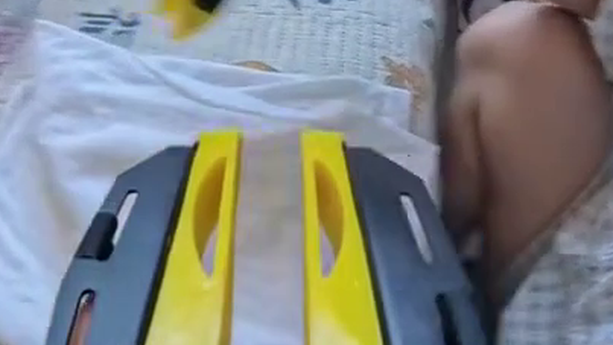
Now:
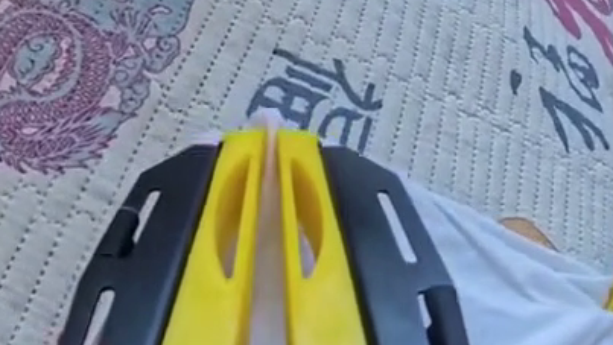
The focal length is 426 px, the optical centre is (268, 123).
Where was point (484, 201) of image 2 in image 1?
[211, 57]
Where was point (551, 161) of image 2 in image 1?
[281, 23]
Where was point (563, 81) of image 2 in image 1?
out of view
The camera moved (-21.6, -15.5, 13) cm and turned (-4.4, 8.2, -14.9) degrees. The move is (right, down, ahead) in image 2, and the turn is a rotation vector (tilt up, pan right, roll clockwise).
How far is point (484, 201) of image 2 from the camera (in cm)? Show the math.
Match in image 1: (211, 57)
Lens distortion: too large to triangulate
Depth ≈ 23.9 cm
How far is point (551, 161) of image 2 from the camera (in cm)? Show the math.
Match in image 1: (281, 23)
Lens distortion: too large to triangulate
Depth ≈ 26.3 cm
